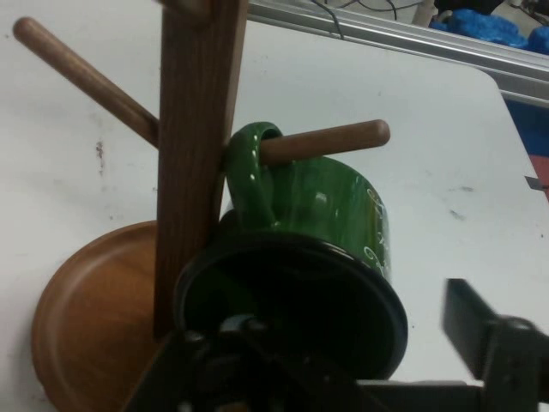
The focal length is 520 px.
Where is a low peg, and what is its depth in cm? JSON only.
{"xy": [322, 142], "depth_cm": 18.3}
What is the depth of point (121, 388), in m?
0.26
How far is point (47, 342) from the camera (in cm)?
26.4
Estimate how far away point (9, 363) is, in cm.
27.4
